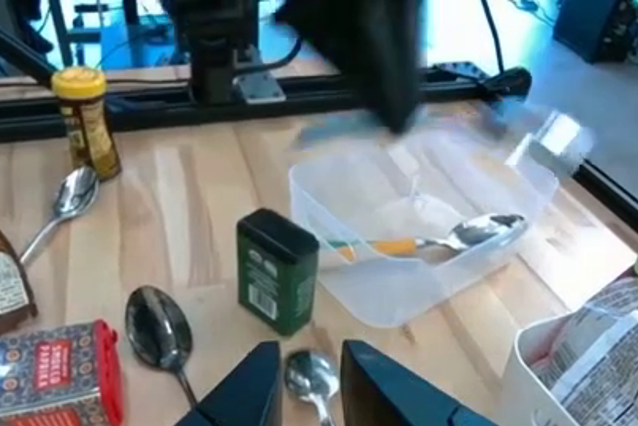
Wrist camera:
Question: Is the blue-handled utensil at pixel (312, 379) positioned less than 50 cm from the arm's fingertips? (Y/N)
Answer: Y.

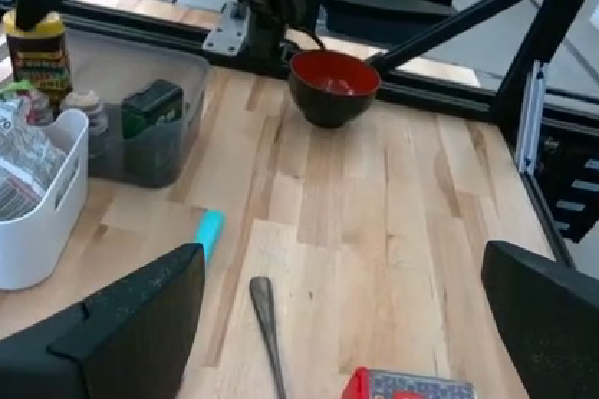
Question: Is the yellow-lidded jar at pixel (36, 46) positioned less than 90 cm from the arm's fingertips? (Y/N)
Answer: Y.

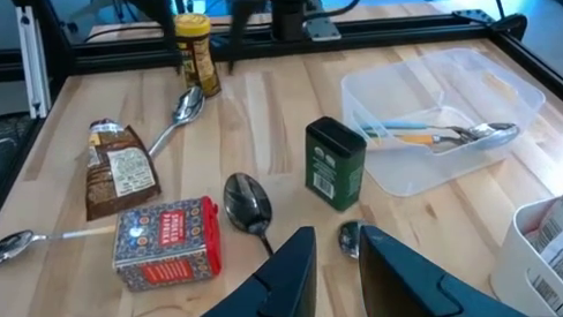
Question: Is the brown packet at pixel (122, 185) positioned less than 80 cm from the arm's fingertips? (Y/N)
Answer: Y.

